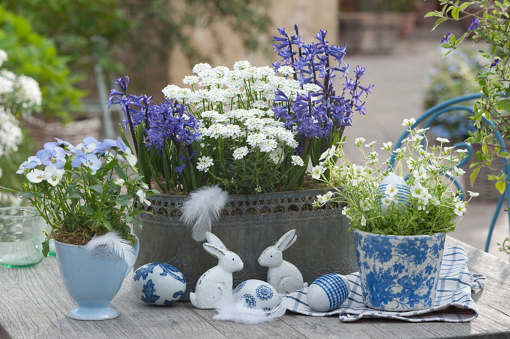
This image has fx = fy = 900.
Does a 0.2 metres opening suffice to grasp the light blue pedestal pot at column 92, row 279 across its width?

Yes.

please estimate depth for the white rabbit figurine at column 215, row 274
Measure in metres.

1.204 metres.

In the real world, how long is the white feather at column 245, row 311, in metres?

0.088 metres.

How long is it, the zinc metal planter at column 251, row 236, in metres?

0.299 metres.

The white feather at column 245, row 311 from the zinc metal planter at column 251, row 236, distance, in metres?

0.118 metres.

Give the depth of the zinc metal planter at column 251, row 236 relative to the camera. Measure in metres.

1.249 metres.

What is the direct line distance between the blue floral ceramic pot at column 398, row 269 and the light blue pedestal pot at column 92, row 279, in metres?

0.394 metres.

